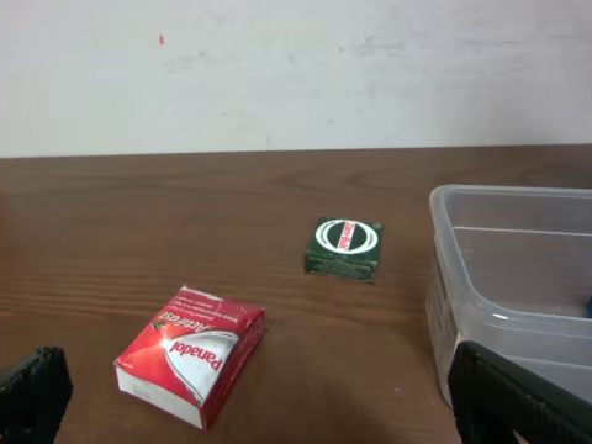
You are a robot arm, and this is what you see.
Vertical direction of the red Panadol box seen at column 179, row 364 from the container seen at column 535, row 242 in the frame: down
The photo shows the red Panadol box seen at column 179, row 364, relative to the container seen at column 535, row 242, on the left.
